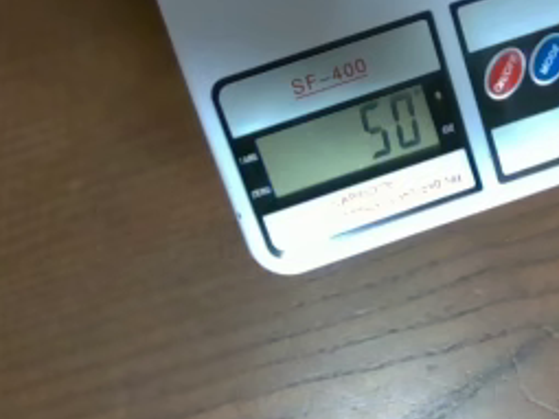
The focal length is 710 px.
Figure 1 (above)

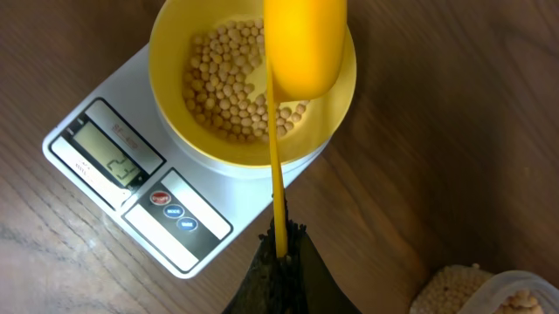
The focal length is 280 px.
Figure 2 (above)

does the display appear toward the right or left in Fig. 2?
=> Left.
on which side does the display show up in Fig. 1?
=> Right.
